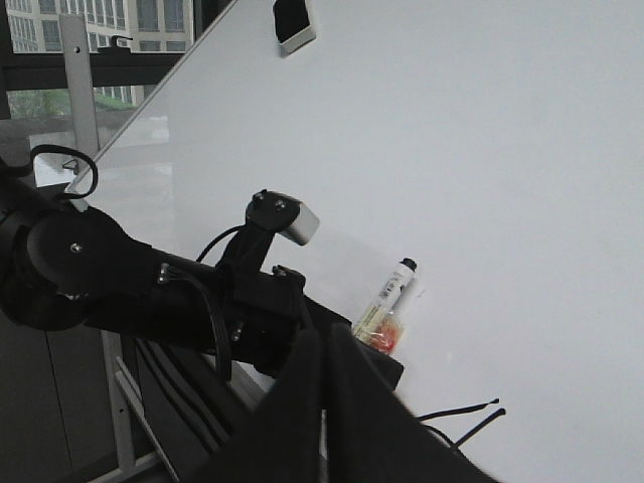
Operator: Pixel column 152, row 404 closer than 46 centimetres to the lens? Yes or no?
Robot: no
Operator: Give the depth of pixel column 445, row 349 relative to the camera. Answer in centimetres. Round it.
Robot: approximately 37 centimetres
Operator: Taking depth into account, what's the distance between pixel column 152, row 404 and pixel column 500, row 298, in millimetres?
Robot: approximately 691 millimetres
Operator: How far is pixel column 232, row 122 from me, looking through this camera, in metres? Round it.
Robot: approximately 0.70 metres
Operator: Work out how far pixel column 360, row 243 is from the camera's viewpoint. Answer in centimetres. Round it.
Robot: approximately 47 centimetres
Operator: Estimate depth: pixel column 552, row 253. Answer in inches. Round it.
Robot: approximately 14 inches
